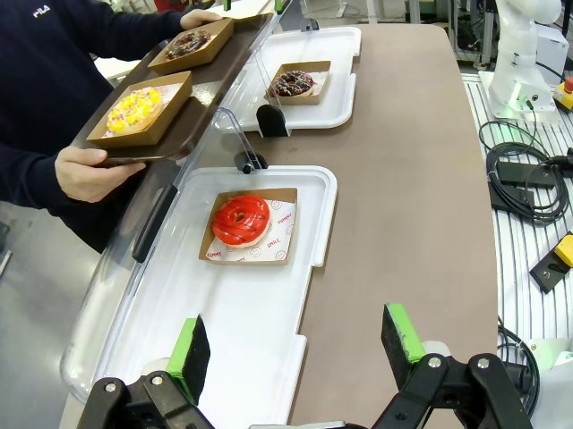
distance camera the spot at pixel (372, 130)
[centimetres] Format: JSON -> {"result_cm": 59.2}
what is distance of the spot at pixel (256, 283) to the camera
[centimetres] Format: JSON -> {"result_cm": 46.6}
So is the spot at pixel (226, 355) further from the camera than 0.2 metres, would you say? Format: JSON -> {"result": true}
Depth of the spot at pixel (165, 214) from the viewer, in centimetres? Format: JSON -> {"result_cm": 33.0}
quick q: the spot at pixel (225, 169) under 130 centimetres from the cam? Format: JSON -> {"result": true}
